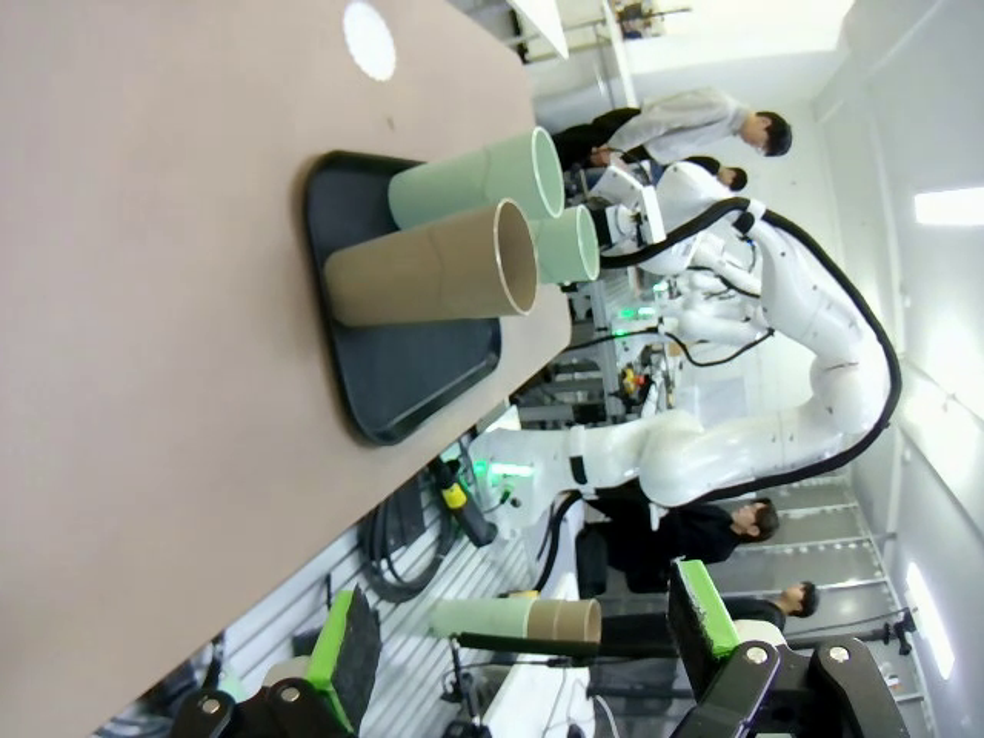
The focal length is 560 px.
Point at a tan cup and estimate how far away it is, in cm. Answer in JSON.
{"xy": [466, 265], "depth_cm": 37.4}
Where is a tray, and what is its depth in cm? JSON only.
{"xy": [397, 372], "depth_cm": 52.8}
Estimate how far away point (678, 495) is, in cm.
87.4
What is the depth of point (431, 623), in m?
0.80
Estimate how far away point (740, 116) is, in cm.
203.7
